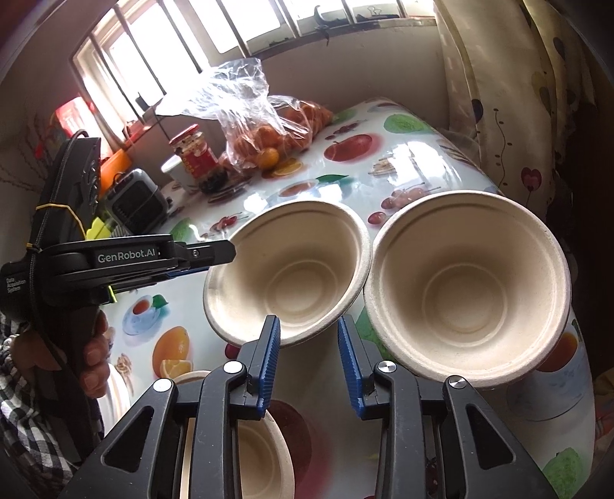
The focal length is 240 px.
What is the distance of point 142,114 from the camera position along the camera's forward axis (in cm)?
53.2

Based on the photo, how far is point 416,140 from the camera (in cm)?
27.8

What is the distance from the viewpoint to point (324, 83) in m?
0.464

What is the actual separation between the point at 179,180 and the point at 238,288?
0.391m

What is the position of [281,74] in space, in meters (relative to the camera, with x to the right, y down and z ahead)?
(-0.062, -0.465, 0.452)

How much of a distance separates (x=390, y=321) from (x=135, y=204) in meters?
0.514

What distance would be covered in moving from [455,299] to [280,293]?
0.473 feet

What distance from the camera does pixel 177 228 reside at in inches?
15.32

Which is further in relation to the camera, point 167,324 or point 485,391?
point 167,324

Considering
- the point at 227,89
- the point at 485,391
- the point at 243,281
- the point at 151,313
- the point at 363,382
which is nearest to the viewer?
the point at 363,382

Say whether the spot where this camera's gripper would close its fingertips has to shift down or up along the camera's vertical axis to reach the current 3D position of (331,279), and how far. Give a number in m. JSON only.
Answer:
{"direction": "up", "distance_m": 0.022}

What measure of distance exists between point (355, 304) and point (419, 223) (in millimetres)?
78

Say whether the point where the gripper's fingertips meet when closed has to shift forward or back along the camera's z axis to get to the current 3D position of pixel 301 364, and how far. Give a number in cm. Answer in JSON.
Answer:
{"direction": "forward", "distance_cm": 3.5}

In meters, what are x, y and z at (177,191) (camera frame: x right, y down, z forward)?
(-0.347, -0.187, 0.547)

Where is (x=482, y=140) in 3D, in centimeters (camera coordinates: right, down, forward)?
(30.2, -20.7, 28.2)

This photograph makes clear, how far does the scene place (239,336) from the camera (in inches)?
5.59

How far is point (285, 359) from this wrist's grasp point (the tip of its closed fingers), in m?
0.060

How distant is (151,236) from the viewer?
0.107m

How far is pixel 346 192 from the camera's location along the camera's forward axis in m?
0.270

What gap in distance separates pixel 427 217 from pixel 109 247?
0.635ft

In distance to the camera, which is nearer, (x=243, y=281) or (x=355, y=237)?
(x=355, y=237)

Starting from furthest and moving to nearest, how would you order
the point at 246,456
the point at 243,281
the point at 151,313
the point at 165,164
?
the point at 165,164
the point at 151,313
the point at 243,281
the point at 246,456

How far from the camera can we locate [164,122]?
55.3 centimetres

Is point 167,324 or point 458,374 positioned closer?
point 458,374

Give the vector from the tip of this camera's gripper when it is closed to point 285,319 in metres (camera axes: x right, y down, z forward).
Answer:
(-0.019, 0.012, 0.062)

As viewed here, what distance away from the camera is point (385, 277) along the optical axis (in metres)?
0.138

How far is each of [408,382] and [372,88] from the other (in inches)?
24.81
